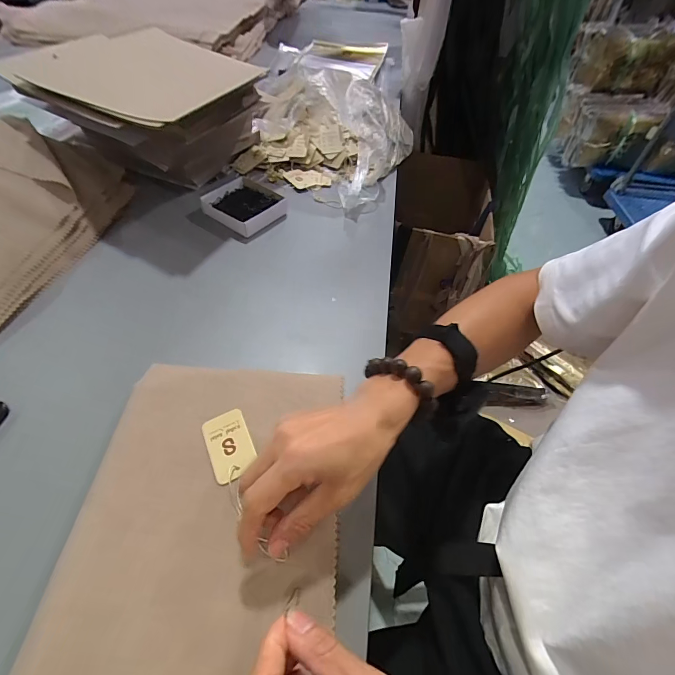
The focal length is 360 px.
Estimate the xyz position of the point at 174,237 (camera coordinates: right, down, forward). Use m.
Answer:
(-0.251, -0.153, 0.559)

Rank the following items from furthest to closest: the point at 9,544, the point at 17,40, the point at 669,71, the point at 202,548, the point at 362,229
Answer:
1. the point at 669,71
2. the point at 17,40
3. the point at 362,229
4. the point at 9,544
5. the point at 202,548

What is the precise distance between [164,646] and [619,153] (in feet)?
8.42

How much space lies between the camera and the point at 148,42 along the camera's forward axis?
24.65 inches

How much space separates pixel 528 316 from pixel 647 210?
1.98m

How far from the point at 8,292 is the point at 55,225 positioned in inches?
4.72

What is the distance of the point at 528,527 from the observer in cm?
29.5

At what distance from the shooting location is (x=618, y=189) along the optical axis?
1780 millimetres

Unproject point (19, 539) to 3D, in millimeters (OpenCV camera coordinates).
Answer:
(-300, 190, 343)

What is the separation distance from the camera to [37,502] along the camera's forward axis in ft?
1.18

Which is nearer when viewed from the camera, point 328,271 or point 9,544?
point 9,544

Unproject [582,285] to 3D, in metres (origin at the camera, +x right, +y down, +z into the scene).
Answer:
(0.202, -0.043, 0.300)

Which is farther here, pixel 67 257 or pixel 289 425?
pixel 67 257

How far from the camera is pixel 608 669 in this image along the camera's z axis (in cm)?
23.8

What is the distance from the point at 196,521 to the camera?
1.028 ft

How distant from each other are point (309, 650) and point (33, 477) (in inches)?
12.85

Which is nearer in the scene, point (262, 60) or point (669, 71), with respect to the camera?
point (262, 60)

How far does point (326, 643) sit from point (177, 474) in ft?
0.62

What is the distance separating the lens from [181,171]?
628 millimetres

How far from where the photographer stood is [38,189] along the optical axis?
512 millimetres

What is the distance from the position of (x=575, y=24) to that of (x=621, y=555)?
4.098 feet

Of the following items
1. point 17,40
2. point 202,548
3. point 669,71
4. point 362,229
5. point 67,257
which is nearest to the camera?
point 202,548

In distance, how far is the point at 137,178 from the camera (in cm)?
63.8
